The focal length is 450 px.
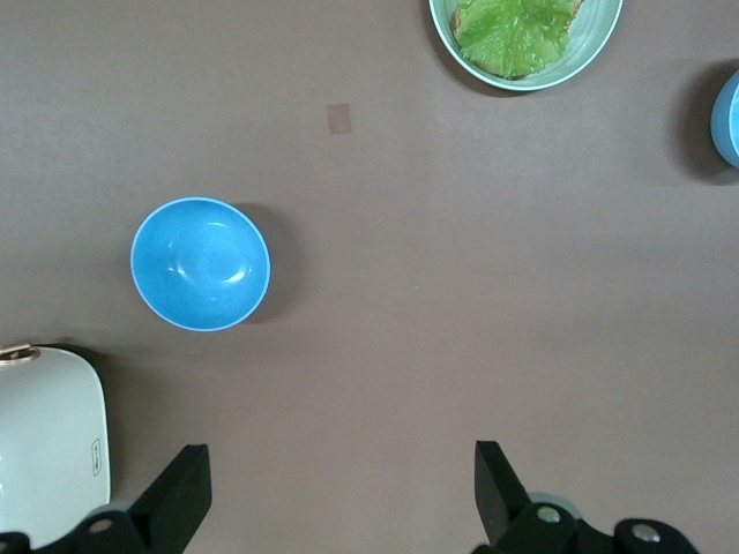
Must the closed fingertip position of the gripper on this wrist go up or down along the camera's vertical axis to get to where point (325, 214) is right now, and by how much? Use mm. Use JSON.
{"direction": "up", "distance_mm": 137}

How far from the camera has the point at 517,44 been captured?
43.7cm

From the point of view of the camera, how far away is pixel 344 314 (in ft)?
1.69

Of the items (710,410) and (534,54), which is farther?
(710,410)

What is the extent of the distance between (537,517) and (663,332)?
54.5cm

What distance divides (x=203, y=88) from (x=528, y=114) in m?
0.34

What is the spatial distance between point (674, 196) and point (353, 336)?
40.4cm

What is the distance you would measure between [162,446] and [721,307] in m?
0.70

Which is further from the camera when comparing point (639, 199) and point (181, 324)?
point (639, 199)

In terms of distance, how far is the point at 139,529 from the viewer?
0.11m

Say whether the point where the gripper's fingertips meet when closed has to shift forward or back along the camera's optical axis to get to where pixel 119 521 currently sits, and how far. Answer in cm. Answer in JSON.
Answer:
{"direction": "back", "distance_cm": 5.9}

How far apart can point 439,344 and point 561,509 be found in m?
0.43

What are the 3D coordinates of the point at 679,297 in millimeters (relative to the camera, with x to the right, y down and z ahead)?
(371, 18, 537)

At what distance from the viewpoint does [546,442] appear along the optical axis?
0.57m

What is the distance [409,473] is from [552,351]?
0.770 feet

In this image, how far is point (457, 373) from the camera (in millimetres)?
539

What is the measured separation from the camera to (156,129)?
1.518 ft

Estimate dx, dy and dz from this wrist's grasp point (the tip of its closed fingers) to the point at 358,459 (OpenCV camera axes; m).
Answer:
(-0.008, 0.159, 0.391)

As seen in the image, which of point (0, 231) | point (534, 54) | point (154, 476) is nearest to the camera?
point (534, 54)

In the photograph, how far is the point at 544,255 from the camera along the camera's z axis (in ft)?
1.69

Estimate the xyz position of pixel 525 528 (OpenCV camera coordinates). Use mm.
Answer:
(34, 55, 100)

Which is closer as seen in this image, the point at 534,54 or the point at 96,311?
the point at 534,54

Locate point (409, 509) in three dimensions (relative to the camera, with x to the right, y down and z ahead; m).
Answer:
(0.047, 0.294, 0.575)

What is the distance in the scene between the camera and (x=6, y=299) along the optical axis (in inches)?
19.24

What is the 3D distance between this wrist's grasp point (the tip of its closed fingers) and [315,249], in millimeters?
352

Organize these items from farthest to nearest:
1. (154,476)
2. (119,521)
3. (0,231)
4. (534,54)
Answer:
1. (154,476)
2. (0,231)
3. (534,54)
4. (119,521)

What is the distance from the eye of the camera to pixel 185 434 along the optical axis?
0.53 m
